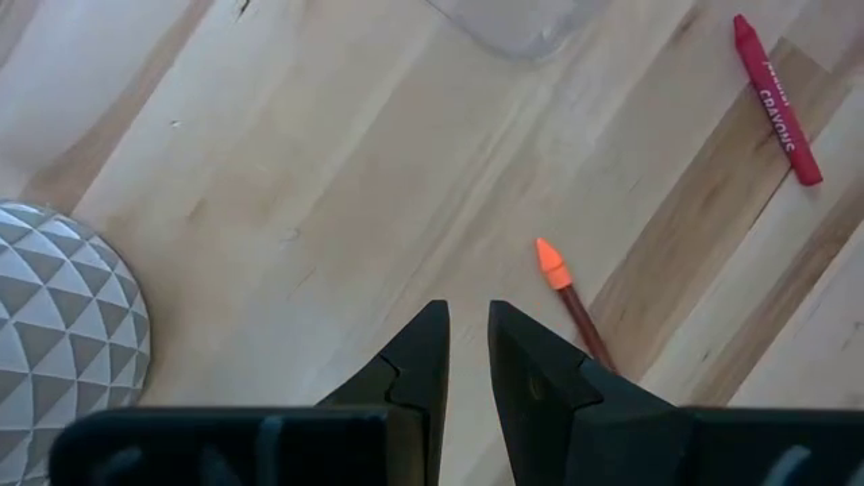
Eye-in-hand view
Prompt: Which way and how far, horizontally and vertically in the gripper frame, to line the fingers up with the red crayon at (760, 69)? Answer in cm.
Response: right 14.2 cm and up 6.4 cm

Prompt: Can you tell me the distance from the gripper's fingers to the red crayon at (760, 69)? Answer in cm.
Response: 19.9 cm

